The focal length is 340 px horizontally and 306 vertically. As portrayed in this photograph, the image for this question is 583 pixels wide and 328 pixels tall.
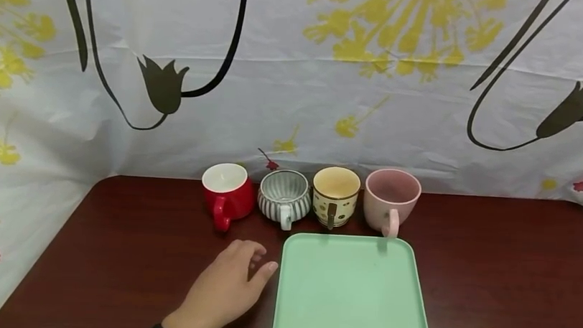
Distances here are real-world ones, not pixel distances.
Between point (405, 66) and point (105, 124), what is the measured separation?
1.665 ft

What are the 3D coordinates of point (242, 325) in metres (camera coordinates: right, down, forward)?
(-0.070, 0.256, 0.461)

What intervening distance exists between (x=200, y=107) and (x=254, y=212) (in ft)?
0.768

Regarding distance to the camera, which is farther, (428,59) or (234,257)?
(428,59)

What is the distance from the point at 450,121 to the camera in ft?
1.761

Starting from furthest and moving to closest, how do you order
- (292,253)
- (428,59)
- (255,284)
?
(292,253) > (428,59) > (255,284)

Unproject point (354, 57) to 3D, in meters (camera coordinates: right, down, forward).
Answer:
(0.087, -0.161, 0.479)

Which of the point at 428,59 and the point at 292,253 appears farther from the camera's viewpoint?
the point at 292,253

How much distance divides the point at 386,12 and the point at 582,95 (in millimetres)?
301

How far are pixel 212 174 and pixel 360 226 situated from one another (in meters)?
0.294

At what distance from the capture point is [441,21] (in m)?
0.436

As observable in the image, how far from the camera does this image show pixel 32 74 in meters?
0.509

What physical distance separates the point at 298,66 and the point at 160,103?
22.7 cm

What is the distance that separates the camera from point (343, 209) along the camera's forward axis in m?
0.568

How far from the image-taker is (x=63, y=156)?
60.4 cm

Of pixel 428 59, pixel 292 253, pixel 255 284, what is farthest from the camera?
pixel 292 253

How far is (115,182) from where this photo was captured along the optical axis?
2.341ft

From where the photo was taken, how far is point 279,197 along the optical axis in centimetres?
63.1

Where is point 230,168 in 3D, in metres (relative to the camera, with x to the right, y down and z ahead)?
(-0.106, 0.010, 0.601)

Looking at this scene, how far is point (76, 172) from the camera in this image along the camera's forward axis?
0.637m

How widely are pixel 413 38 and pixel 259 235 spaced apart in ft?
1.346

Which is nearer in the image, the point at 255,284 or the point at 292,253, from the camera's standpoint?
the point at 255,284

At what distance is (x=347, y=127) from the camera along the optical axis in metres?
0.574
